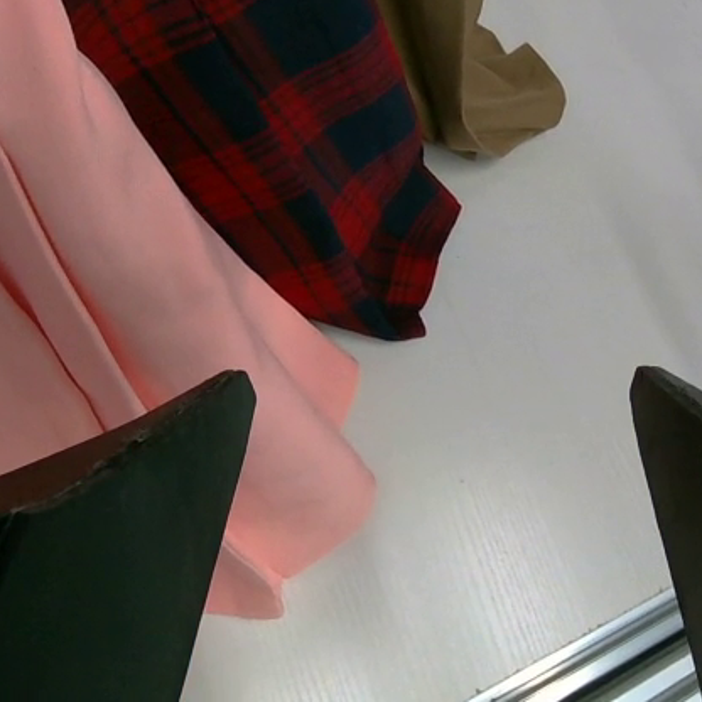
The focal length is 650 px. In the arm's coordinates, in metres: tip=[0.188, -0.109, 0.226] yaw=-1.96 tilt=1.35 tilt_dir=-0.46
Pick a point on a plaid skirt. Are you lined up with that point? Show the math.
Plaid skirt: at (223, 9)
Where the gripper would land if it went straight down: (336, 495)
Gap right in the image ~ -0.067 m
Gap up in the image ~ 0.136 m
Image right, in the arm's axes = (cos(yaw), sin(yaw)) = (cos(-1.96), sin(-1.96)) = (-0.379, -0.925)
Image up, in the arm's axes = (-sin(yaw), cos(yaw)) = (0.925, -0.379)
Move = gap right * image right + gap up * image up = -0.067 * (-0.379, -0.925) + 0.136 * (0.925, -0.379) = (0.151, 0.010) m
Target = tip + move = (0.188, -0.109) + (0.151, 0.010) = (0.339, -0.099) m
Length of the move = sqrt(0.151**2 + 0.010**2) = 0.151 m
Lined up (within 0.02 m)? 0.151 >= 0.02, so no
